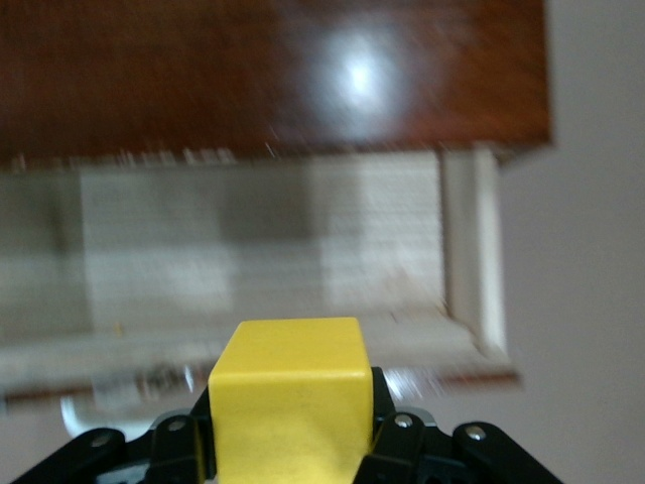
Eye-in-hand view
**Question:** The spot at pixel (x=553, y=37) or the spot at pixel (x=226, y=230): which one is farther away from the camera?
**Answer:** The spot at pixel (x=553, y=37).

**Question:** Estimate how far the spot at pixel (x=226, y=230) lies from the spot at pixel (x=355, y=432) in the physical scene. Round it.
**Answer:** 17 cm.

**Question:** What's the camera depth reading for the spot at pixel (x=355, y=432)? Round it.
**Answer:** 12 cm.

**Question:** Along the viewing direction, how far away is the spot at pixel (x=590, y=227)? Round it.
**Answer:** 37 cm.

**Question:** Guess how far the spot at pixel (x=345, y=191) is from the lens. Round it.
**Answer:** 26 cm.

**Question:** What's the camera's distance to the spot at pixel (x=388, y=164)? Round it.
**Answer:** 26 cm.

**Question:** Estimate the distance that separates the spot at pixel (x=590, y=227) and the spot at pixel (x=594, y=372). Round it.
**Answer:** 14 cm.

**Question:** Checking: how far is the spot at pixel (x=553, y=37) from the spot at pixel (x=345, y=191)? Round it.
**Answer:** 29 cm.

